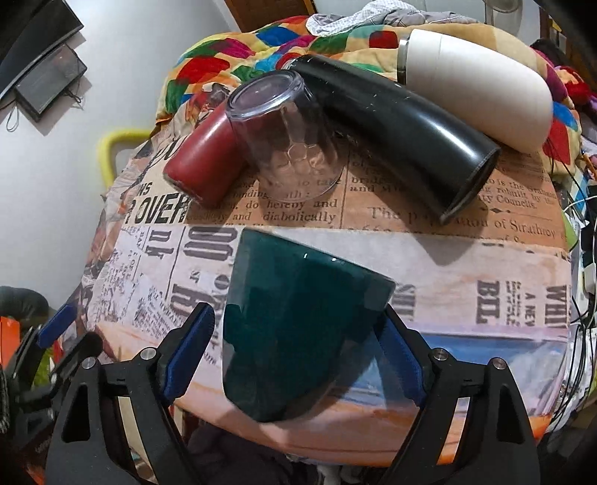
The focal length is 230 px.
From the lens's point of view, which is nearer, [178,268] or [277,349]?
[277,349]

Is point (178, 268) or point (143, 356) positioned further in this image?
point (178, 268)

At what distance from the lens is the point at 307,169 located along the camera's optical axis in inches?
6.02

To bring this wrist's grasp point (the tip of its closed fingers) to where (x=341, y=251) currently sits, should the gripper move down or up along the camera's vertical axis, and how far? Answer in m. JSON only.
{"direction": "up", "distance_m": 0.034}

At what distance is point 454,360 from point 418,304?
6.1 cm

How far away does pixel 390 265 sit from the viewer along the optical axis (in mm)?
136

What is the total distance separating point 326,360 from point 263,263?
0.045 meters

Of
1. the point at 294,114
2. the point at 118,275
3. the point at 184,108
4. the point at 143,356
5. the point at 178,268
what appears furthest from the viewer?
the point at 184,108

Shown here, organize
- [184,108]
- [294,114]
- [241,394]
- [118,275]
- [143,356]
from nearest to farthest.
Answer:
[143,356]
[241,394]
[294,114]
[118,275]
[184,108]

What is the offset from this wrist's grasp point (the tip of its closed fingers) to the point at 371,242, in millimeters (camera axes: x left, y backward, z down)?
(-51, -16, -40)

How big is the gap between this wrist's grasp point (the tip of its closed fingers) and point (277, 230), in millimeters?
68

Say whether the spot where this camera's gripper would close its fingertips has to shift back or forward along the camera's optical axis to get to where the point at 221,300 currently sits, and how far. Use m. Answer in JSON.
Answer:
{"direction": "forward", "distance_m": 0.039}

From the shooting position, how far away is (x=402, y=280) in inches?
5.10

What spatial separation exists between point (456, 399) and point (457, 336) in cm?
7.7

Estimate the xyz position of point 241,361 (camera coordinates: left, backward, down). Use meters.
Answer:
(0.022, -0.093, 0.052)

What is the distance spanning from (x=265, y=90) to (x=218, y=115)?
70 mm

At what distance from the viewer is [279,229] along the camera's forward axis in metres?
0.174

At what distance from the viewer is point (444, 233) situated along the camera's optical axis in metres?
0.128

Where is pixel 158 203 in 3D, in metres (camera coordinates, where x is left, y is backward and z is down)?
(0.170, -0.258, -0.056)

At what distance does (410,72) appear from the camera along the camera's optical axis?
123mm

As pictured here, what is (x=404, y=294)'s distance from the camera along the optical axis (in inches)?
4.96

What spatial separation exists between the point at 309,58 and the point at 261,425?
0.299 meters

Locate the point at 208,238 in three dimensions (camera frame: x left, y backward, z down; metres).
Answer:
(0.074, -0.197, -0.007)

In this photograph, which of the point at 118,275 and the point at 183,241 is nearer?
the point at 183,241

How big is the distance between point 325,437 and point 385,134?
190mm

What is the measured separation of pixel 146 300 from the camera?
0.200m

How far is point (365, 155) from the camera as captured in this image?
17.2cm
